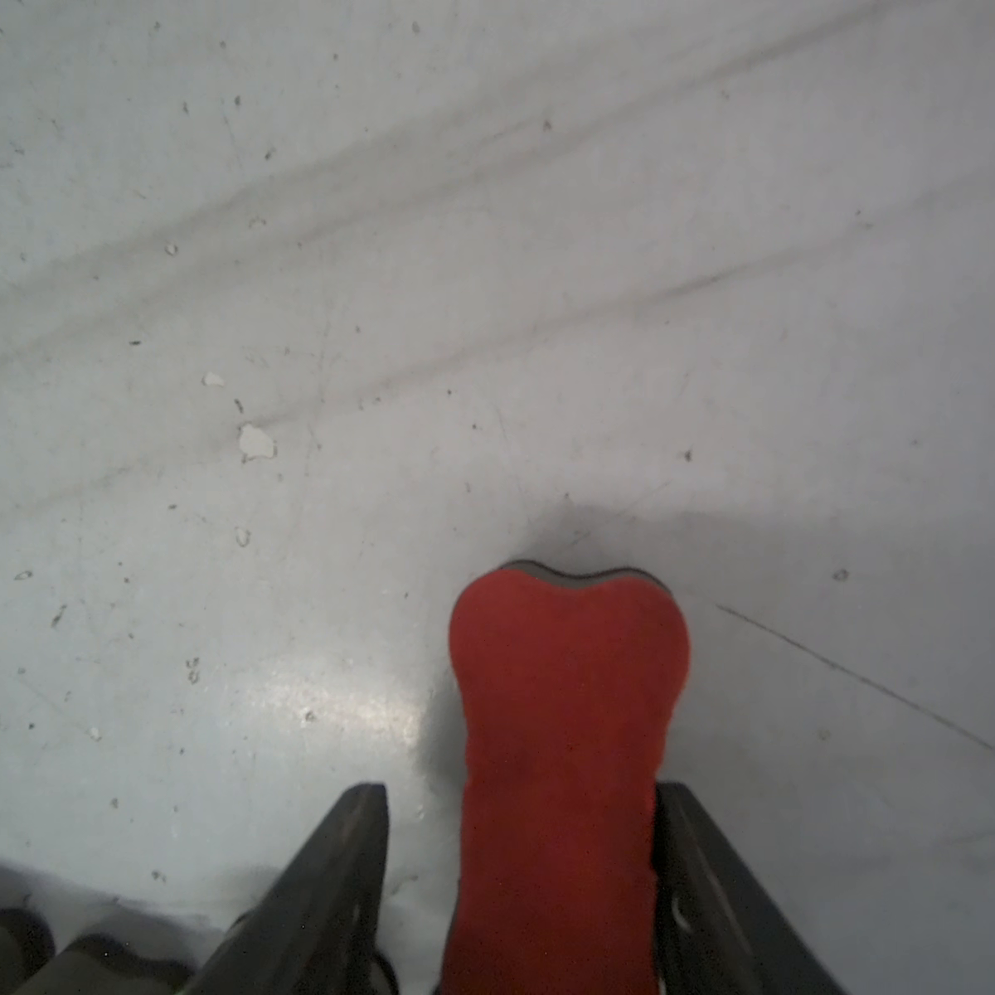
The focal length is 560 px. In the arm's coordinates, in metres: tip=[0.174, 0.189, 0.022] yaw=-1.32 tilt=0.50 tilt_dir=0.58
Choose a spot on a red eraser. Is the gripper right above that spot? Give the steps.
Red eraser: at (565, 731)
Where the gripper would land: (521, 816)
Offset right in the picture: about 0.009 m
Offset up in the picture: about 0.018 m
Picture right, in the arm's axes = (cos(yaw), sin(yaw)) = (cos(-1.32), sin(-1.32)) = (0.248, -0.969)
Picture up, in the arm's axes = (-sin(yaw), cos(yaw)) = (0.969, 0.248)
Move = offset right * picture right + offset up * picture up = 0.009 * (0.248, -0.969) + 0.018 * (0.969, 0.248) = (0.020, -0.004) m
New position = tip + move = (0.174, 0.189) + (0.020, -0.004) = (0.194, 0.185) m
Length of the move = sqrt(0.020^2 + (-0.004)^2) = 0.02040 m
Lined up (within 0.02 m)? 0.02040 >= 0.02, so no
